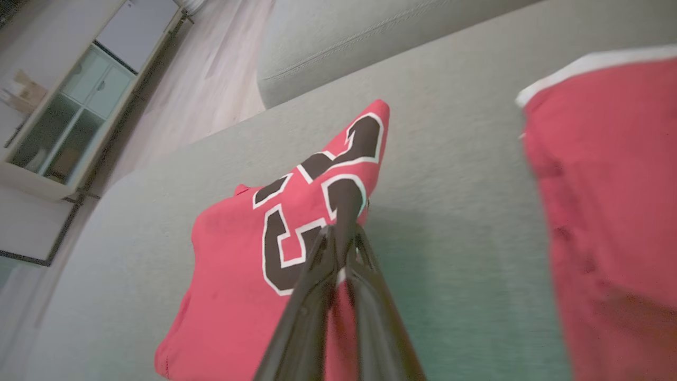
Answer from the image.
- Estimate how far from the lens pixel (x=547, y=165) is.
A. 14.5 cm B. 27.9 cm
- A.
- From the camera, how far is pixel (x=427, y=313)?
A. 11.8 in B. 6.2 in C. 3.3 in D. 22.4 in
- B.
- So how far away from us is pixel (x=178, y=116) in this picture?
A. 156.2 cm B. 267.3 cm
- A.
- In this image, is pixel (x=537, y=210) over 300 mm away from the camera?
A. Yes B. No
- B.
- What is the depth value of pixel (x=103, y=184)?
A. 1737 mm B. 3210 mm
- A.
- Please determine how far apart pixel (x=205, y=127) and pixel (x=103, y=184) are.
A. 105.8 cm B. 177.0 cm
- A.
